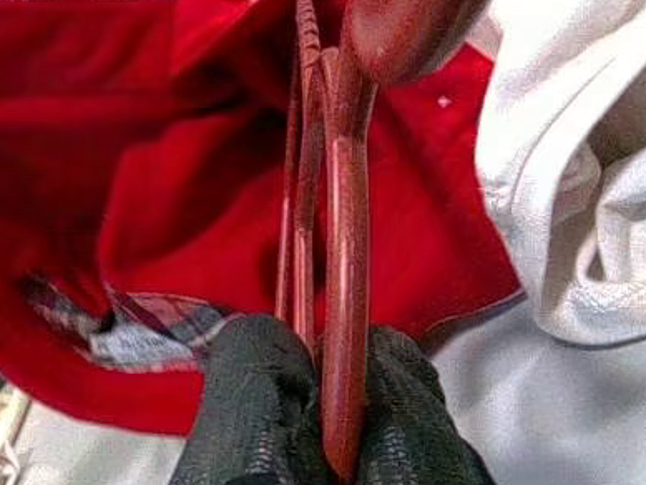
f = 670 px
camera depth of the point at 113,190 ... 262 millimetres
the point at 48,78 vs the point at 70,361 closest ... the point at 48,78
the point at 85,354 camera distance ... 300 millimetres
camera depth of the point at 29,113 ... 239 millimetres
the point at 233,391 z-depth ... 68 millimetres
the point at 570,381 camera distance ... 174 millimetres
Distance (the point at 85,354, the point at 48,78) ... 127 millimetres
